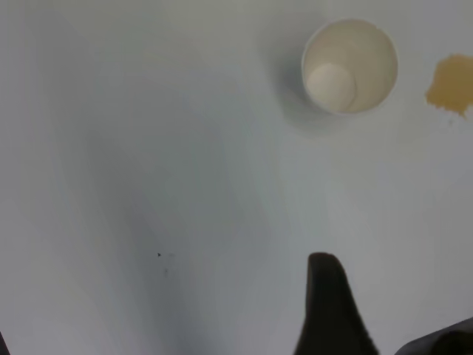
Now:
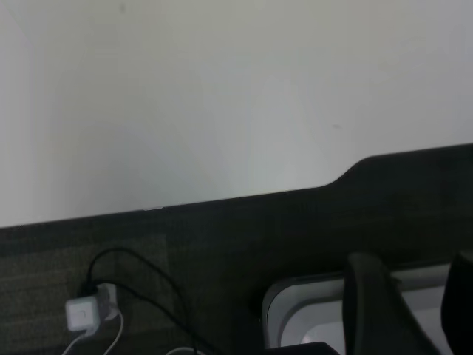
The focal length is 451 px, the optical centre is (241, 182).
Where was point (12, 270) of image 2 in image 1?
out of view
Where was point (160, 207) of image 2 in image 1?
out of view
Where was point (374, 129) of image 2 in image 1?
[410, 315]
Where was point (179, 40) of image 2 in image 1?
[219, 283]
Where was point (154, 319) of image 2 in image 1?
out of view
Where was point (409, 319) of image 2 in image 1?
on the gripper
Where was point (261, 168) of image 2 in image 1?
out of view
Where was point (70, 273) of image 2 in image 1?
out of view
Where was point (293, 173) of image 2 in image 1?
out of view
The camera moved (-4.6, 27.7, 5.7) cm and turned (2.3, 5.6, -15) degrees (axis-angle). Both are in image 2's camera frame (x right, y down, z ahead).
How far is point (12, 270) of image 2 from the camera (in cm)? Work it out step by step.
Same point in image 1: out of view, so can't triangulate
Estimated depth ≈ 127.3 cm
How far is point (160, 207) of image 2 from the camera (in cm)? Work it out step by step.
Same point in image 1: out of view, so can't triangulate
Estimated depth ≈ 47.7 cm
